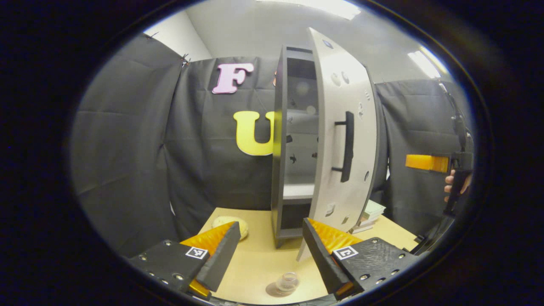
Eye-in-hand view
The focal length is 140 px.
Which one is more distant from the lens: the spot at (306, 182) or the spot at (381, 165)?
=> spot at (381, 165)
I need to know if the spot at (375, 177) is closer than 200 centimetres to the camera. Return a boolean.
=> True
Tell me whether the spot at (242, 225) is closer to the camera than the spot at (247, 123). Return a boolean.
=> True
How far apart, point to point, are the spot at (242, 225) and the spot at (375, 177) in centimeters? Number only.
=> 109.3
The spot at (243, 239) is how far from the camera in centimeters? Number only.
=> 55.2
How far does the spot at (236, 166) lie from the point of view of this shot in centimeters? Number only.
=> 84.3
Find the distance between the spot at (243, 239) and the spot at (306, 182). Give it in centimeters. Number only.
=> 44.7
